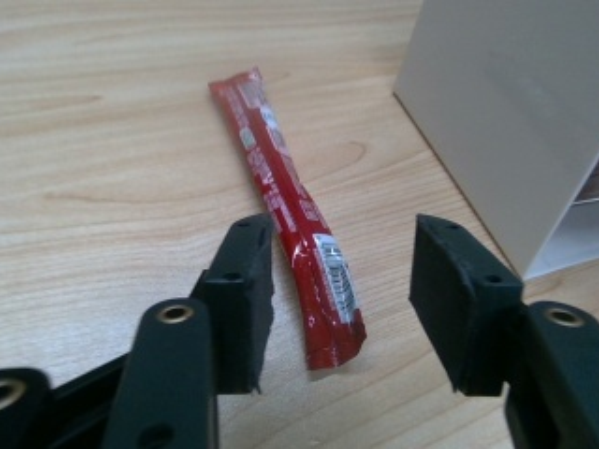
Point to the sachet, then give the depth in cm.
(296, 219), 15 cm

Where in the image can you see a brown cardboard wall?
Not found

